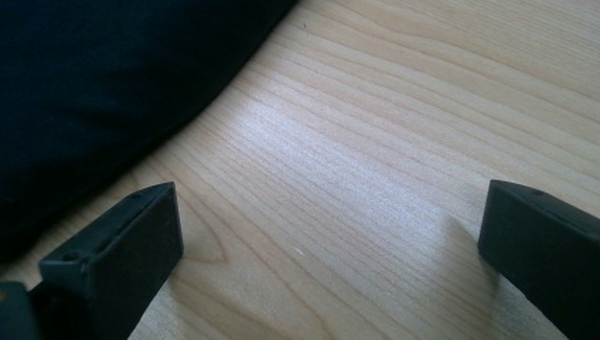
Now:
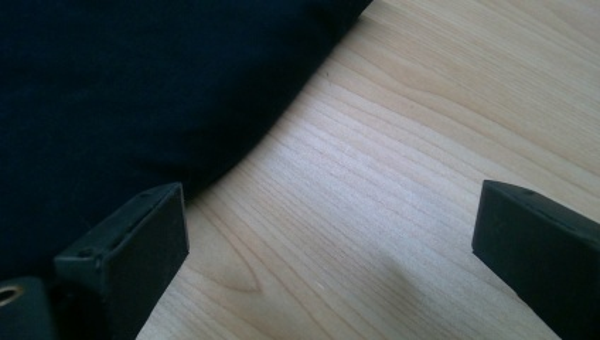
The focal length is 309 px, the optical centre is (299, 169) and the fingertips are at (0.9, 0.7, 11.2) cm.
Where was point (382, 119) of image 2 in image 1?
[369, 67]
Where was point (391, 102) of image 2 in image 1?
[378, 49]
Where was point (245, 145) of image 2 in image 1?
[199, 94]
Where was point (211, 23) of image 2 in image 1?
out of view
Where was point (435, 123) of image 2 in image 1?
[429, 68]
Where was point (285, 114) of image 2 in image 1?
[252, 65]
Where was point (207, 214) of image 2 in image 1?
[162, 174]
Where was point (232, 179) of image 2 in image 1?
[192, 135]
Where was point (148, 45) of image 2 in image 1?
out of view
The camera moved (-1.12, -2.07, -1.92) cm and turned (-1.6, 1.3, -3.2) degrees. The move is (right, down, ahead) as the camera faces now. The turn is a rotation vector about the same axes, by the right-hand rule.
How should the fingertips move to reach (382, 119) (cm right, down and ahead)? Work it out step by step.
In image 1: (369, 67)
Lens distortion: small
With the camera's turn undone = (369, 67) rotated by (1.6, -1.3, 3.2) degrees = (368, 62)
Shift in y = 62 − 119 = -57 px
Pixels from centre = 62 − 169 = -107 px
Depth = (focal length × move down − pixels from centre × move ahead) / shift = (309 × (-2.07) − (-107) × (-1.92)) / (-57) = (-639.63 − 205.44) / (-57) = -845.07 / (-57) = 14.8 cm
Right of the camera = (x − centre x) × depth / focal length = (382 − 299) × 14.8 / 309 = 4.0 cm
Down from the camera = (y − centre y) × depth / focal length = (119 − 169) × 14.8 / 309 = -2.4 cm
Offset = (right, down, depth) − fingertips = (4.0, -2.4, 14.8) − (0.9, 0.7, 11.2) = (3.1, -3.1, 3.6) cm
If I closed now, would that point be between the fingertips? no
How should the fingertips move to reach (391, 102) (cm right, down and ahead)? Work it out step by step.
In image 1: (378, 49)
Lens distortion: small
With the camera's turn undone = (378, 49) rotated by (1.6, -1.3, 3.2) degrees = (378, 44)
Shift in y = 44 − 102 = -58 px
Pixels from centre = 44 − 169 = -125 px
Depth = (focal length × move down − pixels from centre × move ahead) / shift = (309 × (-2.07) − (-125) × (-1.92)) / (-58) = (-639.63 − 240) / (-58) = -879.63 / (-58) = 15.2 cm
Right of the camera = (x − centre x) × depth / focal length = (391 − 299) × 15.2 / 309 = 4.5 cm
Down from the camera = (y − centre y) × depth / focal length = (102 − 169) × 15.2 / 309 = -3.3 cm
Offset = (right, down, depth) − fingertips = (4.5, -3.3, 15.2) − (0.9, 0.7, 11.2) = (3.6, -4.0, 4.0) cm
If I closed now, would that point be between the fingertips? no
